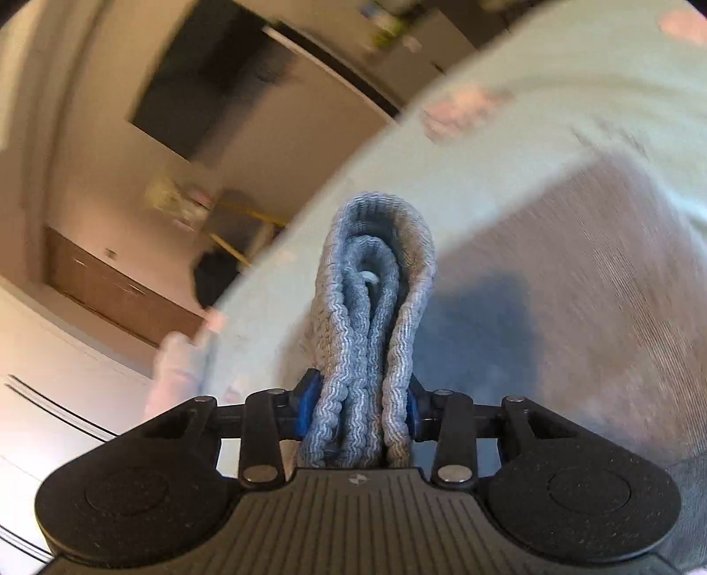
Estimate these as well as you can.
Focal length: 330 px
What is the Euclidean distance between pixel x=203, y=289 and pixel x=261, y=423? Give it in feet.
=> 7.4
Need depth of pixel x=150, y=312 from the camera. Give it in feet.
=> 9.3
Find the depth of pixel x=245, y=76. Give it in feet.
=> 4.5
